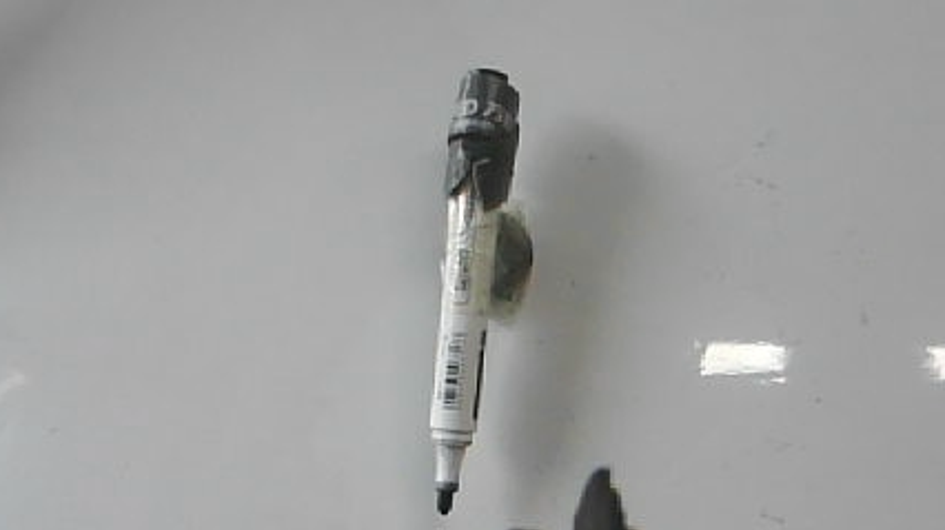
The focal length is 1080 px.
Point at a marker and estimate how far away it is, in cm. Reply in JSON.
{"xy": [482, 136], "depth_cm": 31.4}
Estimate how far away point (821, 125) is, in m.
0.359
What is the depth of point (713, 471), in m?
0.352
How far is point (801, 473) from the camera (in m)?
0.350
